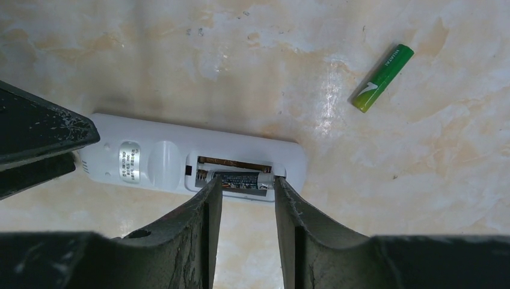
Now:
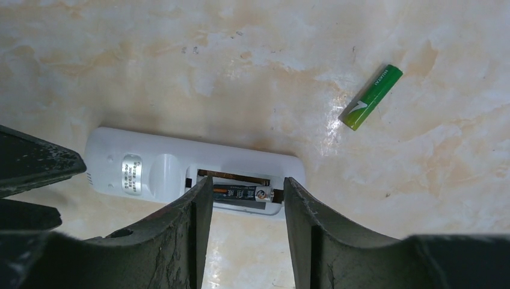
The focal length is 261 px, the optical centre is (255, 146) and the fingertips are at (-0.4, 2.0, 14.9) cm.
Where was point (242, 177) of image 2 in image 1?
[243, 164]
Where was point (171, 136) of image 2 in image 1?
[172, 123]
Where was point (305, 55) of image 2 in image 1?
[314, 35]
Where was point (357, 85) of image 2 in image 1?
[367, 66]
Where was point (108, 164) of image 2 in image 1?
[105, 151]
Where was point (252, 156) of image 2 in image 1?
[255, 143]
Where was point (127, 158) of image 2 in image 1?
[125, 145]
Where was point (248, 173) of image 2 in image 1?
[250, 160]
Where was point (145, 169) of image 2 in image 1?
[143, 157]
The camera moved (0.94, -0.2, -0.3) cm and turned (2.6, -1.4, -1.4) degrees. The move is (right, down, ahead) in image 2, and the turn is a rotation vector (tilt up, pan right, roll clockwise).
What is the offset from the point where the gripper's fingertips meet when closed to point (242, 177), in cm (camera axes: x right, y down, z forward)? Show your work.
Match in image 1: (243, 164)
Lens distortion: small
Without the rotation = (243, 164) rotated by (-2.6, 1.4, 1.4) degrees = (249, 176)
Parallax in x = 249 - 242 = 7 px, too small to triangulate
Depth by eye ≈ 16.2 cm
Right of the camera = (x - centre x) · depth / focal length = (242 - 255) · 16.2 / 261 = -0.8 cm
Down from the camera = (y - centre y) · depth / focal length = (177 - 146) · 16.2 / 261 = 1.9 cm
From the fingertips = (right, down, depth) - fingertips = (-0.8, 1.9, 16.2) - (-0.4, 2.0, 14.9) = (-0.4, -0.1, 1.3) cm
If I closed now, would that point be between the fingertips? maybe
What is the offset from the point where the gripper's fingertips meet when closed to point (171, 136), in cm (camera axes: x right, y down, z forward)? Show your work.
Match in image 1: (172, 123)
Lens distortion: small
Without the rotation = (172, 123) rotated by (-2.6, 1.4, 1.4) degrees = (180, 133)
Parallax in x = 180 - 171 = 9 px, too small to triangulate
Depth by eye ≈ 17.4 cm
Right of the camera = (x - centre x) · depth / focal length = (171 - 255) · 17.4 / 261 = -5.6 cm
Down from the camera = (y - centre y) · depth / focal length = (136 - 146) · 17.4 / 261 = -0.7 cm
From the fingertips = (right, down, depth) - fingertips = (-5.6, -0.7, 17.4) - (-0.4, 2.0, 14.9) = (-5.2, -2.7, 2.5) cm
If I closed now, would that point be between the fingertips? no
